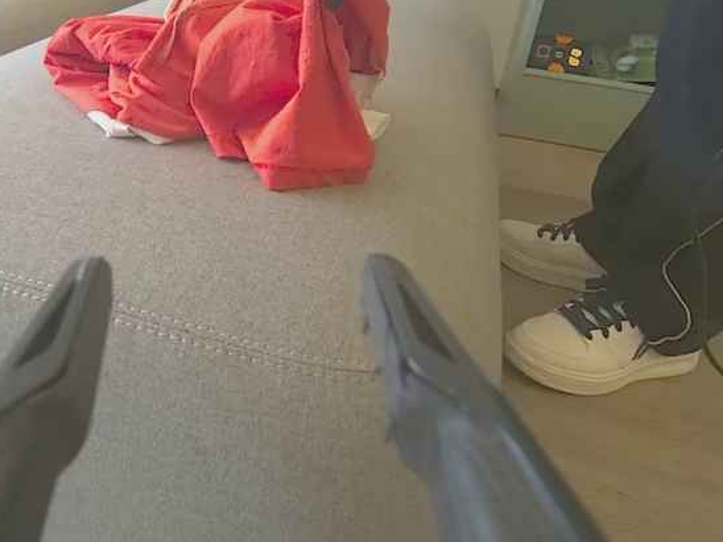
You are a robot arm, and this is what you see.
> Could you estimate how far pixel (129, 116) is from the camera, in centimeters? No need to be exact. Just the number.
44
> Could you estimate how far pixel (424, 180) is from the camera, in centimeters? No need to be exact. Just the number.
50
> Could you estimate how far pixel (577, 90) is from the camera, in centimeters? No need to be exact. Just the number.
169
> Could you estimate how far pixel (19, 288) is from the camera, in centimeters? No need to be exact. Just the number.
36
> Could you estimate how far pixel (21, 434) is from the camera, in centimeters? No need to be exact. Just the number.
7
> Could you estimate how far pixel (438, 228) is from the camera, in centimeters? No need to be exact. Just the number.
46
